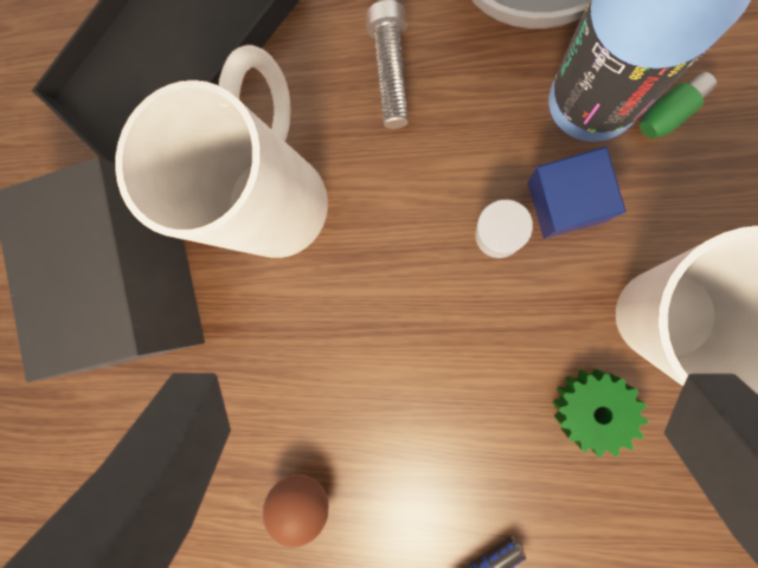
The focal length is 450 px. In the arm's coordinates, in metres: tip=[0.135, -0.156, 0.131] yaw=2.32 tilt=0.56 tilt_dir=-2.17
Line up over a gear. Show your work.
Gear: pixel (608, 421)
Spot straight below the gripper: (453, 331)
Offset right in the picture ~ 0.084 m
Offset up in the picture ~ -0.047 m
Picture right, in the arm's axes = (cos(yaw), sin(yaw)) = (cos(2.32), sin(2.32)) = (-0.681, 0.732)
Picture up, in the arm's axes = (-sin(yaw), cos(yaw)) = (-0.732, -0.681)
Move = offset right * picture right + offset up * picture up = 0.084 * (-0.681, 0.732) + (-0.047) * (-0.732, -0.681) = (-0.023, 0.093) m
Target = tip + move = (0.135, -0.156) + (-0.023, 0.093) = (0.112, -0.063) m
Length of the move = sqrt((-0.023)**2 + 0.093**2) = 0.096 m
Lined up to begin with (within 0.02 m)? 0.096 >= 0.02, so no
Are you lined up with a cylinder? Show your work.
Cylinder: pixel (503, 228)
Spot straight below the gripper: (453, 331)
Offset right in the picture ~ 0.028 m
Offset up in the picture ~ 0.059 m
Picture right, in the arm's axes = (cos(yaw), sin(yaw)) = (cos(2.32), sin(2.32)) = (-0.681, 0.732)
Picture up, in the arm's axes = (-sin(yaw), cos(yaw)) = (-0.732, -0.681)
Move = offset right * picture right + offset up * picture up = 0.028 * (-0.681, 0.732) + 0.059 * (-0.732, -0.681) = (-0.062, -0.020) m
Target = tip + move = (0.135, -0.156) + (-0.062, -0.020) = (0.073, -0.176) m
Length of the move = sqrt((-0.062)**2 + (-0.020)**2) = 0.065 m
Lined up (within 0.02 m)? 0.065 >= 0.02, so no
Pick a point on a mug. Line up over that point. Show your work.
Mug: pixel (210, 166)
Spot straight below the gripper: (453, 331)
Offset right in the picture ~ -0.144 m
Offset up in the picture ~ 0.101 m
Picture right, in the arm's axes = (cos(yaw), sin(yaw)) = (cos(2.32), sin(2.32)) = (-0.681, 0.732)
Picture up, in the arm's axes = (-sin(yaw), cos(yaw)) = (-0.732, -0.681)
Move = offset right * picture right + offset up * picture up = -0.144 * (-0.681, 0.732) + 0.101 * (-0.732, -0.681) = (0.024, -0.174) m
Target = tip + move = (0.135, -0.156) + (0.024, -0.174) = (0.159, -0.330) m
Length of the move = sqrt(0.024**2 + (-0.174)**2) = 0.176 m
Lined up to begin with (within 0.02 m)? 0.176 >= 0.02, so no
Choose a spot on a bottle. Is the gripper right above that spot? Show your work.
Bottle: pixel (631, 59)
Spot straight below the gripper: (453, 331)
Offset right in the picture ~ 0.073 m
Offset up in the picture ~ 0.118 m
Picture right, in the arm's axes = (cos(yaw), sin(yaw)) = (cos(2.32), sin(2.32)) = (-0.681, 0.732)
Picture up, in the arm's axes = (-sin(yaw), cos(yaw)) = (-0.732, -0.681)
Move = offset right * picture right + offset up * picture up = 0.073 * (-0.681, 0.732) + 0.118 * (-0.732, -0.681) = (-0.136, -0.027) m
Target = tip + move = (0.135, -0.156) + (-0.136, -0.027) = (-0.001, -0.183) m
Length of the move = sqrt((-0.136)**2 + (-0.027)**2) = 0.139 m
Lined up (within 0.02 m)? 0.139 >= 0.02, so no
